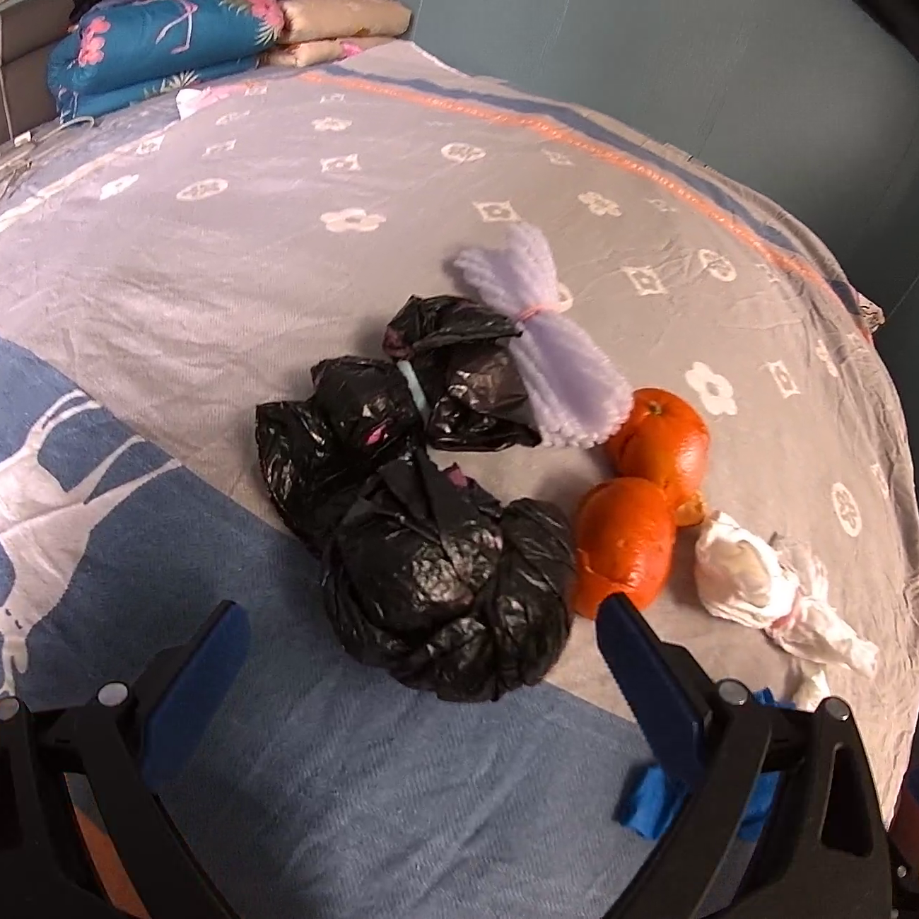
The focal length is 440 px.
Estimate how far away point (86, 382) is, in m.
0.166
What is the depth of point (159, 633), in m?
0.123
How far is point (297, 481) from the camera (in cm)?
15.4
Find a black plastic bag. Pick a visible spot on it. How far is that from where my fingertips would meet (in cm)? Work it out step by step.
Where the fingertips would meet: at (420, 593), depth ≈ 13.1 cm
Black plastic bag: at (447, 588), depth ≈ 10.9 cm
Ahead = object depth − fingertip depth = 10.9 − 13.1 = -2.2 cm
Right of the fingertips ≈ 0.7 cm
Down from the fingertips ≈ -0.7 cm
Total distance = √(ahead² + right² + down²) = √((-2.2)² + 0.7² + (-0.7)²) = 2.4 cm
